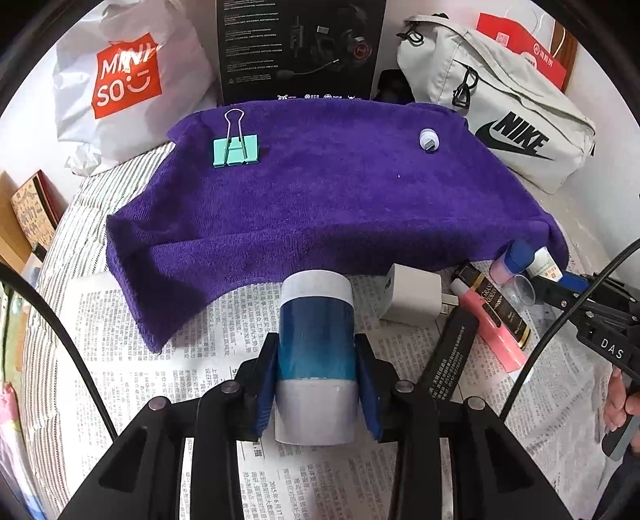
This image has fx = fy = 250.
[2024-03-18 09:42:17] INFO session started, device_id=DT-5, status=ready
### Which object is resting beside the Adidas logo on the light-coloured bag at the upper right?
The logo on that bag is Nike rather than Adidas.

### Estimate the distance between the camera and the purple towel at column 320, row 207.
172 mm.

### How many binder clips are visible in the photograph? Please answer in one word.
One

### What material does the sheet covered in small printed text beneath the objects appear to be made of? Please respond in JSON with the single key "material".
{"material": "paper"}

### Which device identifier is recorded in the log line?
The identifier is DT-5.

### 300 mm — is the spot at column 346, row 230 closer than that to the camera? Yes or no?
Yes.

